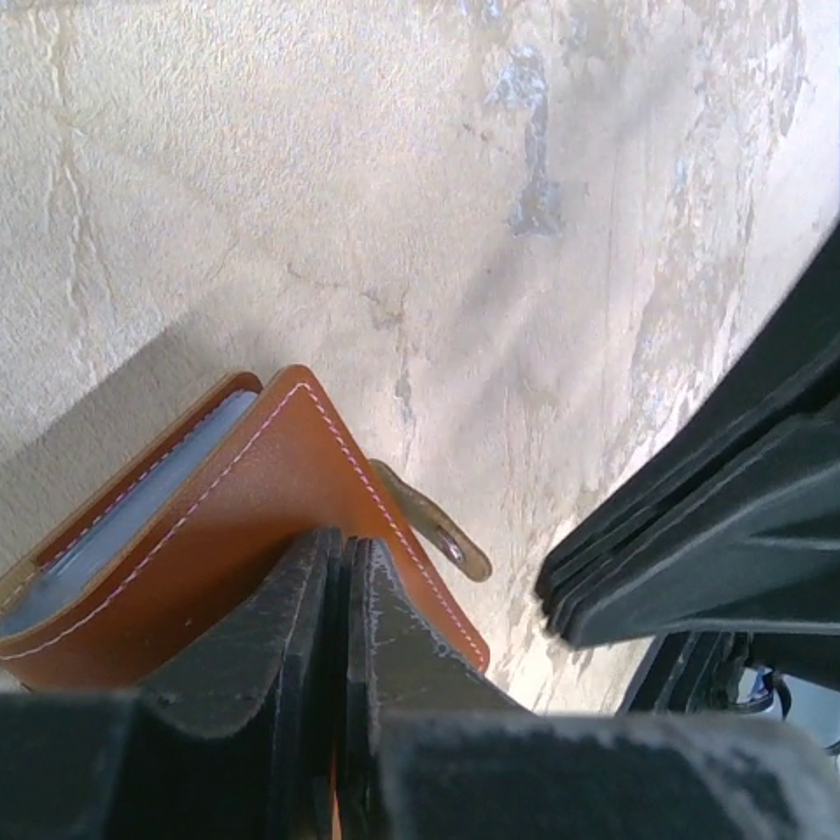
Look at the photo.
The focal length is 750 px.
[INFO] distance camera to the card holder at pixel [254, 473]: 13.8 cm
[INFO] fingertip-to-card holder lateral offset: left by 1.5 cm
